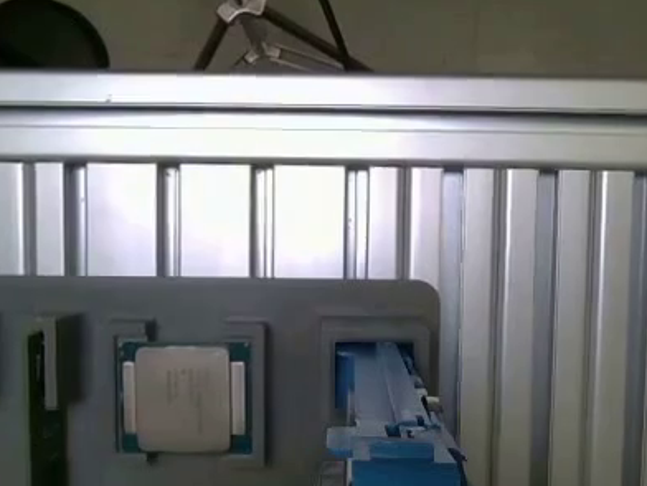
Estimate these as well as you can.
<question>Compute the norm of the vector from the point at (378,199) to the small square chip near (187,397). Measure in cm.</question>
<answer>11.2cm</answer>
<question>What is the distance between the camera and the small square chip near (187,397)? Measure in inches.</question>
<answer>10.0in</answer>
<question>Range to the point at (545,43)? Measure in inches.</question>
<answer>42.1in</answer>
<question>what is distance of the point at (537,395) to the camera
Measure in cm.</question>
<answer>27.4cm</answer>
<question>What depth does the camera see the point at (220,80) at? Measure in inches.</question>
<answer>11.0in</answer>
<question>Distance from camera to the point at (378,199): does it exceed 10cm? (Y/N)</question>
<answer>Y</answer>
